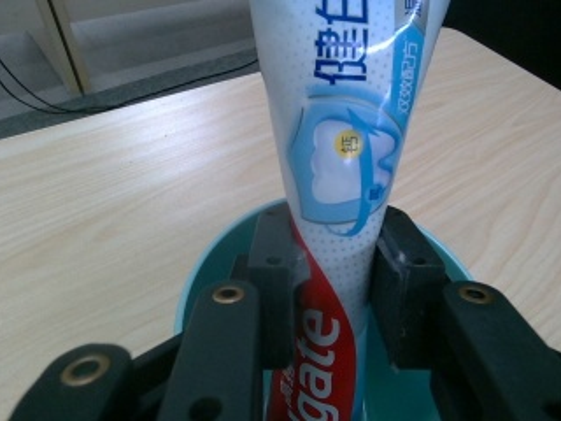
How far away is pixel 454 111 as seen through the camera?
34.6 centimetres

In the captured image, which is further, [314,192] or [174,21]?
[174,21]

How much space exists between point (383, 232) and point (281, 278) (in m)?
0.029

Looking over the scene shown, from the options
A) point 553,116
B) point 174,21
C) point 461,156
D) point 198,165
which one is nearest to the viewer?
point 198,165

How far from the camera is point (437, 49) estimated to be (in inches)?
16.53

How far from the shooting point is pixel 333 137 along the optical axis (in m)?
0.077

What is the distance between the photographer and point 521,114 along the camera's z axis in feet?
1.163

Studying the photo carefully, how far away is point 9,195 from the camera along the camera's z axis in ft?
0.787

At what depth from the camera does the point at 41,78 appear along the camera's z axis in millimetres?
1417

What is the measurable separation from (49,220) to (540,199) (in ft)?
1.121

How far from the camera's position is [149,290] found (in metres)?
0.209

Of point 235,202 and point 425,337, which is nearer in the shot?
point 425,337

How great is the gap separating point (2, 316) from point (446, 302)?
0.213m

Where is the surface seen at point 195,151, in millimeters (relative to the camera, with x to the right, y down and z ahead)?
(-62, -43, 280)

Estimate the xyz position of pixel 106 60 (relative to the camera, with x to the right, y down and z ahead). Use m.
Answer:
(-0.688, -0.593, 1.524)

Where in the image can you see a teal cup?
(207, 271)

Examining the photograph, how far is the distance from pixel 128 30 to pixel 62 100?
0.520 m

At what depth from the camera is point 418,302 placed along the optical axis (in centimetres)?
7.6
